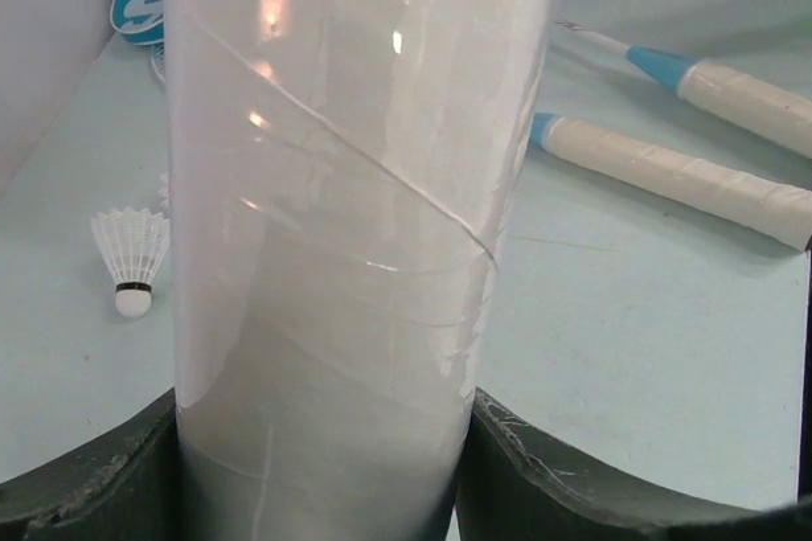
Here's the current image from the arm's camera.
Operator: Viewing the camera frame correctly, on which side of the gripper is the white shuttlecock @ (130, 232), right or left?
Robot: left
Operator: With columns numbered from the left edge, is the column shift that would bring the white shuttlecock to the centre positive or negative?
Robot: positive
